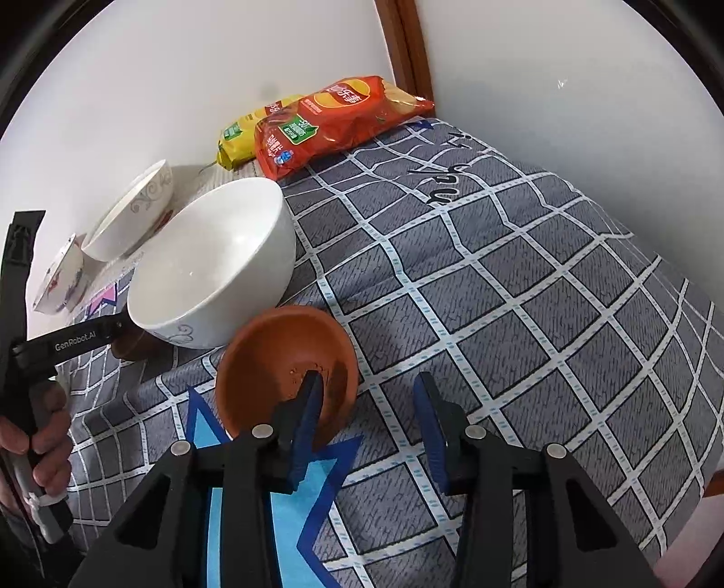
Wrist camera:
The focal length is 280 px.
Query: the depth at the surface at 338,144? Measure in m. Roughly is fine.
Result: I'd say 0.24 meters.
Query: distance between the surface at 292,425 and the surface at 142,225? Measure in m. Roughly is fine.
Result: Roughly 0.37 meters.
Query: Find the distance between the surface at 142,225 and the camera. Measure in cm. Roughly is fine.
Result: Depth: 27 centimeters.
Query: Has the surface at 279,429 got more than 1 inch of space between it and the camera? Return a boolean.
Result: True
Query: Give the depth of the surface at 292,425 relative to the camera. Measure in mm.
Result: Somewhere near 78 millimeters.
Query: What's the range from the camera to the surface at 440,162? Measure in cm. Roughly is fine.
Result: 21 centimeters from the camera.
